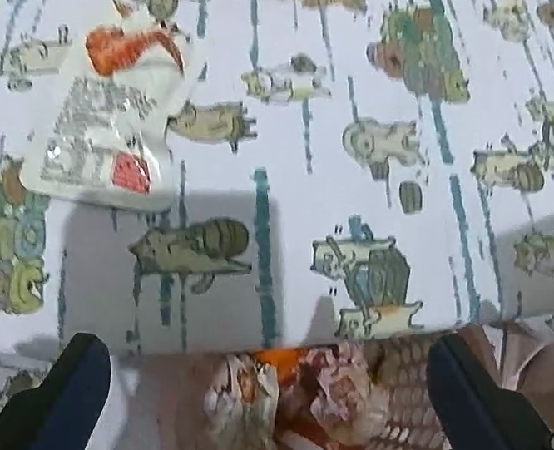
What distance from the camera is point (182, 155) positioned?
242 millimetres

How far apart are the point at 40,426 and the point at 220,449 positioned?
0.42 metres

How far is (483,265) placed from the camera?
0.25 m

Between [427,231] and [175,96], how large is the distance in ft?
0.47

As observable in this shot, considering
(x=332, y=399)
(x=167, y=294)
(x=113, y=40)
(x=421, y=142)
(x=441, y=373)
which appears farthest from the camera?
(x=332, y=399)

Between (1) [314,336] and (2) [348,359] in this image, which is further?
(2) [348,359]

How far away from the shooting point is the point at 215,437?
1.522 feet

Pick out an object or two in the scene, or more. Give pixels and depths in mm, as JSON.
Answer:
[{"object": "cushion", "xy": [353, 111], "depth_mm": 268}, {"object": "flat pouch", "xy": [104, 119], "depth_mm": 228}]

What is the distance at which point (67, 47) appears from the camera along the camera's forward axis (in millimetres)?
250

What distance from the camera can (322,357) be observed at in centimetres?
41.9

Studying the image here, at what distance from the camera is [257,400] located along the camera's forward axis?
45.3 centimetres

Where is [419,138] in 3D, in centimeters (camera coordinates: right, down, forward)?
(7.8, -4.7, 26.9)

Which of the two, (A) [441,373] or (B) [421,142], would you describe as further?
(B) [421,142]

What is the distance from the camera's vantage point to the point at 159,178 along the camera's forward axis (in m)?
0.23

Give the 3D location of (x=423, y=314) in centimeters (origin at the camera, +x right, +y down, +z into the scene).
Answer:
(7.1, 4.3, 23.7)

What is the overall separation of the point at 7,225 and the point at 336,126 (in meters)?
0.17

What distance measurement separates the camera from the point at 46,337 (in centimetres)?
20.2

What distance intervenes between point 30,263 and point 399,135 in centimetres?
19.7
